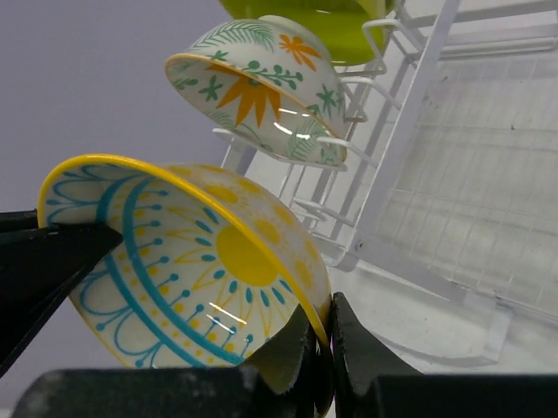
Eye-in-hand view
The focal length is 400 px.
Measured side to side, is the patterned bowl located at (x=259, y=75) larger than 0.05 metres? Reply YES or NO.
YES.
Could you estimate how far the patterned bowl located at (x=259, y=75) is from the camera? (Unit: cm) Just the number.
19
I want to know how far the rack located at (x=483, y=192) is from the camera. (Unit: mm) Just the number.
429
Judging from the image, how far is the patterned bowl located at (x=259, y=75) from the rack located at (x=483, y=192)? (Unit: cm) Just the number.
32
